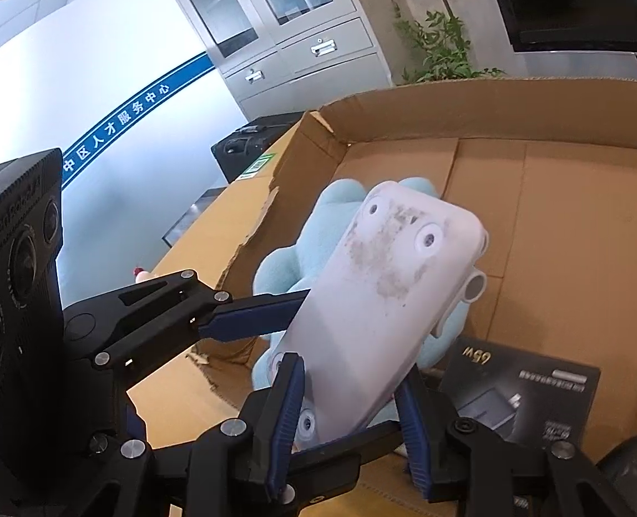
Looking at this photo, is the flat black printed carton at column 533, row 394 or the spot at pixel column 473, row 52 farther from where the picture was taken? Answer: The spot at pixel column 473, row 52
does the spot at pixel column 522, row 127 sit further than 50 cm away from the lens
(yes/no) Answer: No
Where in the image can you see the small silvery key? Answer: Not in view
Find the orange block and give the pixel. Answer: Can't see any orange block
